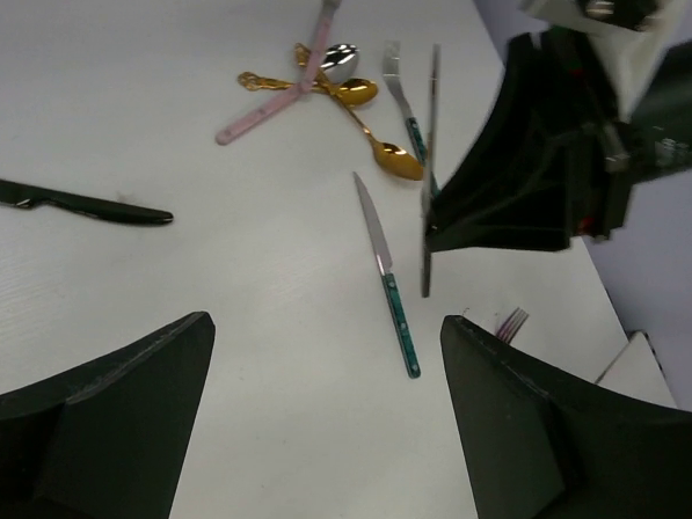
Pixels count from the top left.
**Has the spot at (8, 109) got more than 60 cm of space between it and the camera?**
No.

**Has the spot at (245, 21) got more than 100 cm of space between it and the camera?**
No.

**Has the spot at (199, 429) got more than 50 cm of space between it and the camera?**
No.

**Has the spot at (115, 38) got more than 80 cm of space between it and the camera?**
No.

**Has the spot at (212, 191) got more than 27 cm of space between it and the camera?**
Yes.

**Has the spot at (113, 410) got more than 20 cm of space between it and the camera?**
No.

